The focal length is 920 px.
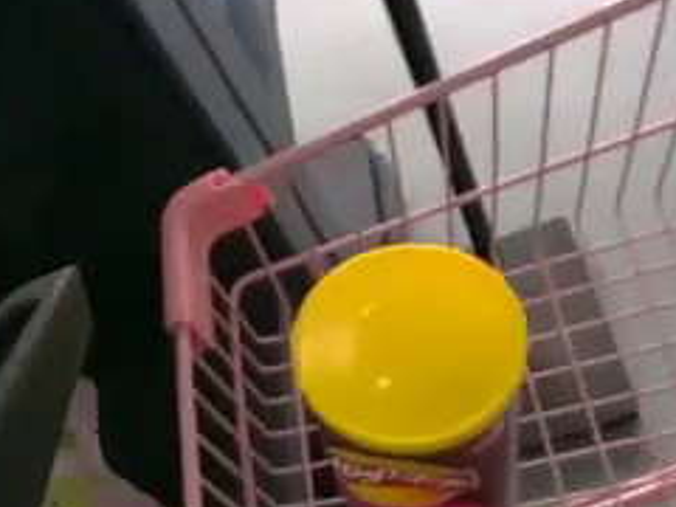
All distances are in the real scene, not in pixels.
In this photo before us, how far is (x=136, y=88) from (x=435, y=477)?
0.330 m

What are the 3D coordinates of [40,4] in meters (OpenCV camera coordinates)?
(-0.151, -0.125, 0.493)

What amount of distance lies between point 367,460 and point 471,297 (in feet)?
0.201

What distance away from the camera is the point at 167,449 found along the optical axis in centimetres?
63.0

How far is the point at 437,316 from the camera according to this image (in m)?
0.293

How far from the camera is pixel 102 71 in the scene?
21.11 inches

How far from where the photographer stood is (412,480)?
311 mm

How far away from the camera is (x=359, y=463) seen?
30.4 centimetres

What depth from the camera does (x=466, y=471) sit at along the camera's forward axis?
0.976 feet

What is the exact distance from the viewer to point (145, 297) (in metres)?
0.688

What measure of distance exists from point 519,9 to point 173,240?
1.310m

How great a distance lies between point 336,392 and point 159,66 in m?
0.311

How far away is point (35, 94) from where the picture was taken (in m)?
0.546

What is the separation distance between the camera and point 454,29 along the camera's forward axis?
165.2cm

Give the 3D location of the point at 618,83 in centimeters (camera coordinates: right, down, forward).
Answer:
(41.8, -25.5, 143.6)

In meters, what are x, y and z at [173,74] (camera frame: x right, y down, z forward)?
(-0.094, -0.100, 0.546)
